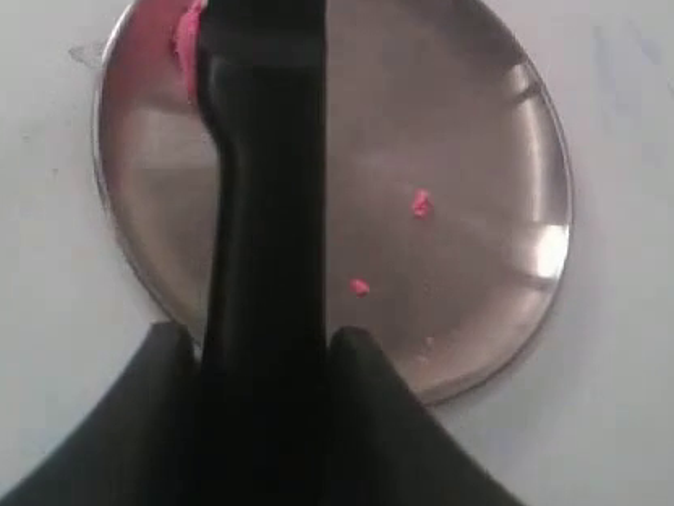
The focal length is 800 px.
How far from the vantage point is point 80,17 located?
16.00 inches

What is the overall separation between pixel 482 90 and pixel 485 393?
0.573 ft

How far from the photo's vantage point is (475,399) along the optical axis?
0.40 metres

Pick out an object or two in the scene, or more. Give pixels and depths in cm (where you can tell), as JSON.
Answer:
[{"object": "black knife", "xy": [268, 102]}, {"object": "plate", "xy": [457, 150], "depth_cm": 44.7}, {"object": "dough", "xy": [187, 31]}]

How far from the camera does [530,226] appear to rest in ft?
1.46

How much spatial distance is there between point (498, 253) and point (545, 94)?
0.364ft

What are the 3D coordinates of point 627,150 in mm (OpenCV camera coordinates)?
(175, -63, 499)

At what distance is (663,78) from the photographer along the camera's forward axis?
53.2cm

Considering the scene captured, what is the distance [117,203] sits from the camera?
0.37m

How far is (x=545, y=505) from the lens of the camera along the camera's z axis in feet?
1.30

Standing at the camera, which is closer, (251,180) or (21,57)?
(251,180)

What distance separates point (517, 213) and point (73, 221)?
9.24 inches

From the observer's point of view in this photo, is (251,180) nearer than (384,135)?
Yes

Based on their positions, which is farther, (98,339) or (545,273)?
(545,273)

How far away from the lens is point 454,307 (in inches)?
16.17

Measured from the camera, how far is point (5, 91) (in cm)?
37.8

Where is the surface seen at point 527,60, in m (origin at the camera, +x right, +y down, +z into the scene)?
(0.113, -0.115, 0.483)

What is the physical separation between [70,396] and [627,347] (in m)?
0.29
